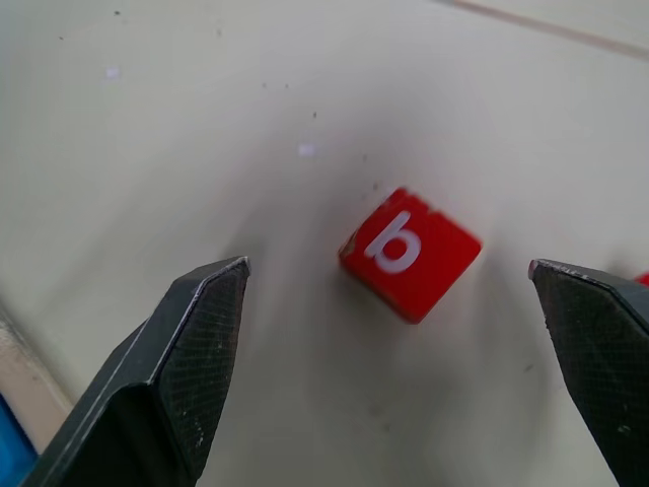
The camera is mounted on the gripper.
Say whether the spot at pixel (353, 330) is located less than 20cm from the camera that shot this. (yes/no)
yes

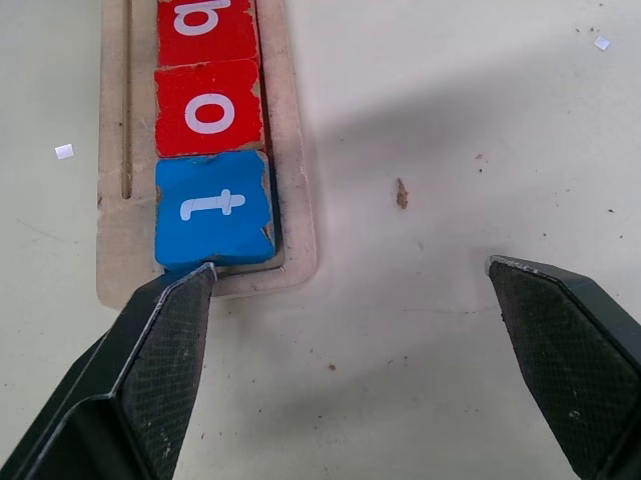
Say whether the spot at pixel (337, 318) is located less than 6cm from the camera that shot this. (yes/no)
no

